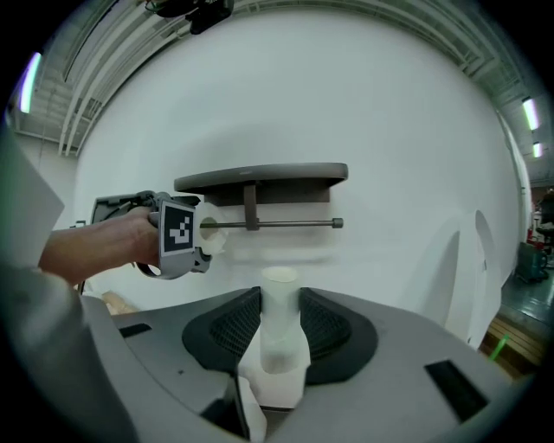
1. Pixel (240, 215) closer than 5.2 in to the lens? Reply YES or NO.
NO
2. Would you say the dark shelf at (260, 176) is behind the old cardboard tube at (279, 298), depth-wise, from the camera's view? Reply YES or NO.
YES
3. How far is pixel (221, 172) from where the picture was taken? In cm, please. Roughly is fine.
18 cm
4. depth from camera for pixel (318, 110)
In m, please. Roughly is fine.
0.25 m
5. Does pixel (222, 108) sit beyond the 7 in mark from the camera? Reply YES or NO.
YES
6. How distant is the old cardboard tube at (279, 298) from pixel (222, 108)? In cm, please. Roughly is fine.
43 cm
